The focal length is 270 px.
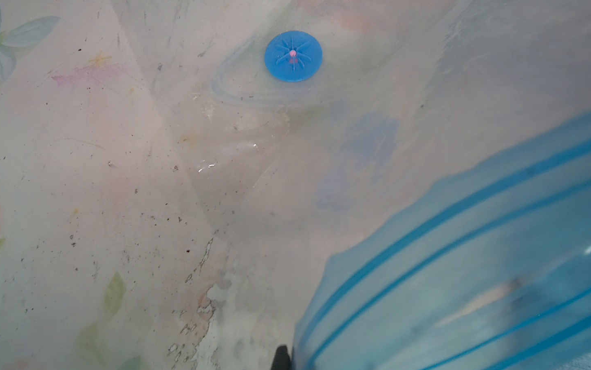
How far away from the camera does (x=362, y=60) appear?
257 millimetres

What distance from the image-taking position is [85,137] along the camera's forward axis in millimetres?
242

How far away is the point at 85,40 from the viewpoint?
0.903ft

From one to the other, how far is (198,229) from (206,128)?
0.08m

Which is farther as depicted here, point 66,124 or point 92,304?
point 66,124

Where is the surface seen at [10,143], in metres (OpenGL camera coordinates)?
(-0.254, 0.035, -0.243)

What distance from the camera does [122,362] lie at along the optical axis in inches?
7.39

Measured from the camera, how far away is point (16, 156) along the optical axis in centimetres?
23.9

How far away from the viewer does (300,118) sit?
9.47 inches

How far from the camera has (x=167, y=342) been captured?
191mm

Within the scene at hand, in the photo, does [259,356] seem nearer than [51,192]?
Yes

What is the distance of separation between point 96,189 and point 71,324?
0.10 metres

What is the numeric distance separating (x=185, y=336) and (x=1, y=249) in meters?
0.17

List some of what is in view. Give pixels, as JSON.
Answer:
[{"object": "bag", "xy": [502, 270]}]

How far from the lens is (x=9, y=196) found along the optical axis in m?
0.23

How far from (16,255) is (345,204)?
26.3 cm

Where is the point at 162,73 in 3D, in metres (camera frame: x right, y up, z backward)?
(-0.125, 0.098, -0.260)
